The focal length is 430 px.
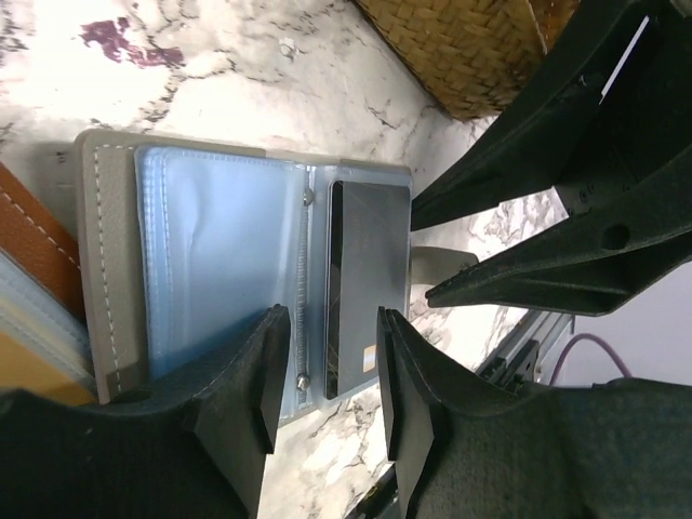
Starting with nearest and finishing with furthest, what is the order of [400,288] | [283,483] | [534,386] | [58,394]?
[58,394], [283,483], [400,288], [534,386]

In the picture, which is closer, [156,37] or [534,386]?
[156,37]

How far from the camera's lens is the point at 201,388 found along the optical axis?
0.260 ft

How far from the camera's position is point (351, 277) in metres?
0.163

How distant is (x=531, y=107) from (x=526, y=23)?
0.030 m

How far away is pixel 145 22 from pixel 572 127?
0.159m

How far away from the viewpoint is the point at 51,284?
0.306ft

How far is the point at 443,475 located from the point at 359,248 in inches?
4.33

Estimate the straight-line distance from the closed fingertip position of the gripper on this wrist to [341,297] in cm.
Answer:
1.4

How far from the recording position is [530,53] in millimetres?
174

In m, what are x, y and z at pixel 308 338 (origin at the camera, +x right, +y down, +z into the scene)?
(-0.015, 0.028, 0.160)

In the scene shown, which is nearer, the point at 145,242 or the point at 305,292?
the point at 145,242

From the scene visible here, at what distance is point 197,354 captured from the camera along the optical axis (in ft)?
0.379

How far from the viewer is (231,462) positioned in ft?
0.298

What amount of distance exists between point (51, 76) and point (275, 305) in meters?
0.084

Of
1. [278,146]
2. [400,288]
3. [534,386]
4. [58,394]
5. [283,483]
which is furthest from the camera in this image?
[534,386]

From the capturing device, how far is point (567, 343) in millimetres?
631

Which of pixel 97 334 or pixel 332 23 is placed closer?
pixel 97 334

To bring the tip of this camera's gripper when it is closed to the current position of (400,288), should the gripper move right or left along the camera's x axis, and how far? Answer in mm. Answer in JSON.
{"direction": "right", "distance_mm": 30}

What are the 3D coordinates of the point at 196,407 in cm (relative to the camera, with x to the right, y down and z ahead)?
(-2.6, 2.4, 7.0)

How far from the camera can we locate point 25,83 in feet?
0.294

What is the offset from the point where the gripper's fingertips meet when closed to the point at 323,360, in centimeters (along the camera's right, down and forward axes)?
(-0.3, 1.8, 1.5)

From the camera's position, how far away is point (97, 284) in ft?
0.309

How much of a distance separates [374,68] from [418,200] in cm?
6.2

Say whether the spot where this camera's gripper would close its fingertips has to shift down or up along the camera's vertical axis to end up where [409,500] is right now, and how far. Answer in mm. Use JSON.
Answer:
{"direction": "down", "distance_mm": 32}

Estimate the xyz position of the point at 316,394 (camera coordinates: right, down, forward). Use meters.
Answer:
(-0.013, 0.051, 0.168)

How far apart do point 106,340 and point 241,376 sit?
0.106 ft
